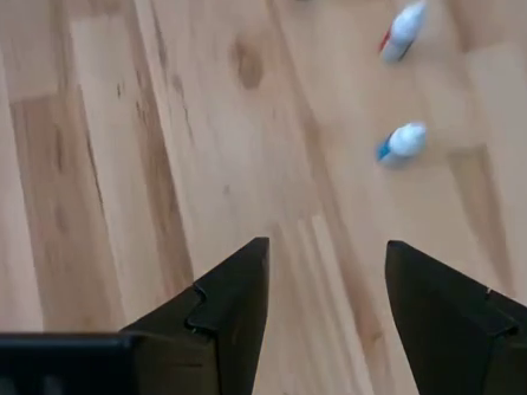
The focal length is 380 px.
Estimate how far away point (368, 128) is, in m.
0.261
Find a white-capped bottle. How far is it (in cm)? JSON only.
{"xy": [407, 25], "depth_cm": 23.7}
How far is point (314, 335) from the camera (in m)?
0.232
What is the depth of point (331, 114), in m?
0.260
